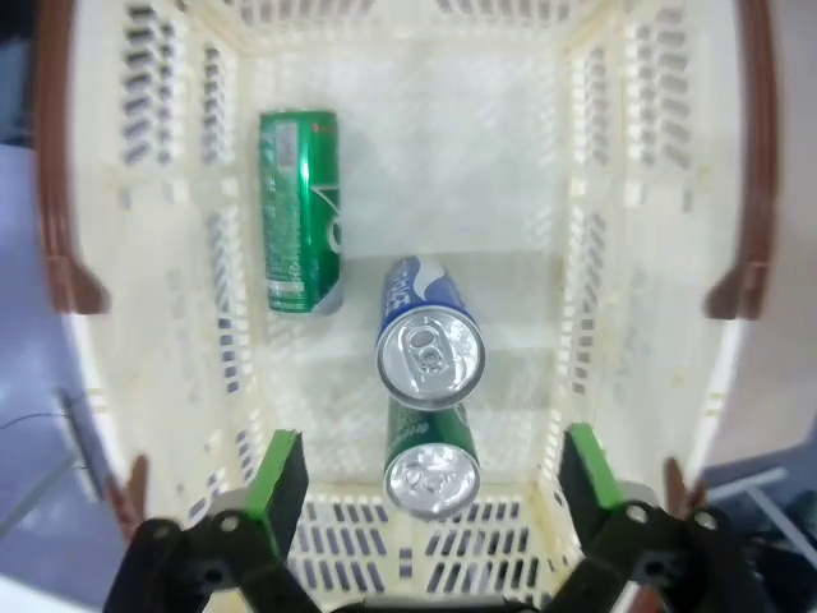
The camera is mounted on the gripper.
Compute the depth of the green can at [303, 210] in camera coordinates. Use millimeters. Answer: It's roughly 267 millimeters from the lens.
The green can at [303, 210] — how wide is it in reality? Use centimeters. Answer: It's about 4.8 centimeters across.
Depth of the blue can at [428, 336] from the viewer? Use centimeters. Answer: About 20.6 centimeters.
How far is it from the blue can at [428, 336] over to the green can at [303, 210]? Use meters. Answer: It comes to 0.118 meters.
